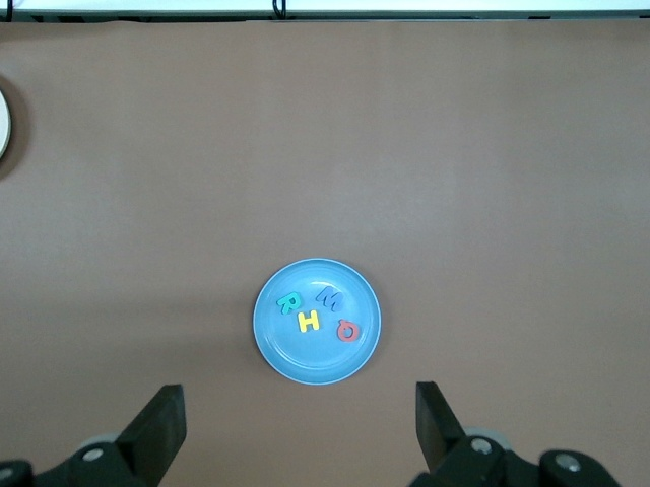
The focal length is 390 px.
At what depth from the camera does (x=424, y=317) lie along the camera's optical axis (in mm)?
638

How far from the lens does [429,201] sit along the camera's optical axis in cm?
63.7

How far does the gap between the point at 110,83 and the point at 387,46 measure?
0.45m

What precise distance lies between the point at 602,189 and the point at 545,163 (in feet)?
0.34

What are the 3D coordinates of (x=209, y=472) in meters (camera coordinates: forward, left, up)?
(0.631, 0.190, -0.368)

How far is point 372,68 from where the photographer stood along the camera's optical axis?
63.6 cm

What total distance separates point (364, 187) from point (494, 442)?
551 mm

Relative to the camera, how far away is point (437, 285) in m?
0.64

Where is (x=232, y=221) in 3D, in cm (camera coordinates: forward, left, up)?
(63.2, 15.3, 3.8)

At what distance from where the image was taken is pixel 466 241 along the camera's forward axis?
2.095 ft

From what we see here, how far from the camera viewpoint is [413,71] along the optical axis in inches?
25.08

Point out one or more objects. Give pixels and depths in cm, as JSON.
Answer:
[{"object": "blue plate", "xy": [305, 357], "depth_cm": 62.9}]

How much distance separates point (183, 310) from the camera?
0.63 meters

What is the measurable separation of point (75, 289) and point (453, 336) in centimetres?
61.6

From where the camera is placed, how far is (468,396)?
25.14 inches
